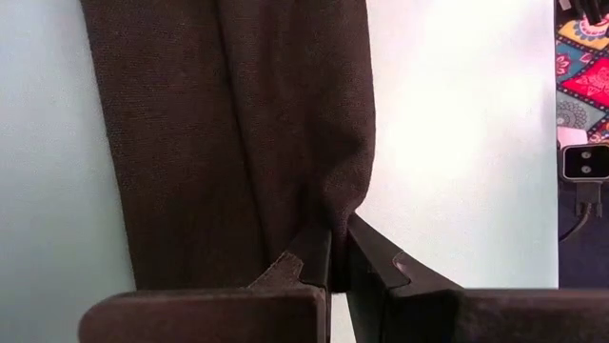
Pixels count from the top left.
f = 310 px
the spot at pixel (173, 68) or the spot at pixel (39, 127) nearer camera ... spot at pixel (39, 127)
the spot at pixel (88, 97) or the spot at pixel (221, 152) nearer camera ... spot at pixel (88, 97)
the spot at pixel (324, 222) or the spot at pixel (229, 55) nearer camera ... spot at pixel (324, 222)
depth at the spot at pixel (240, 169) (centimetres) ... 12.4
